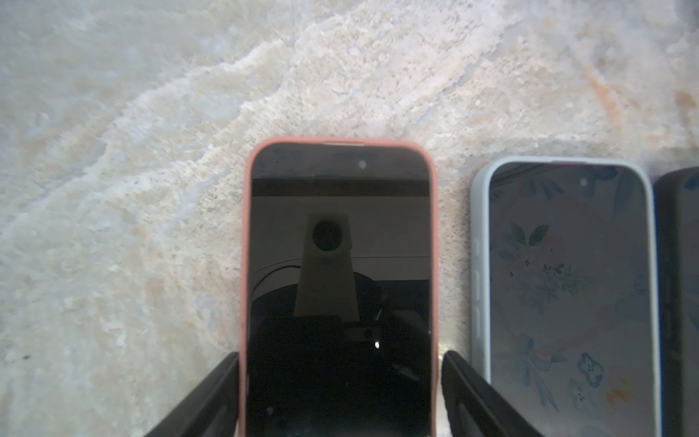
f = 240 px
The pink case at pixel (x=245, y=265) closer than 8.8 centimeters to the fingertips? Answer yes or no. Yes
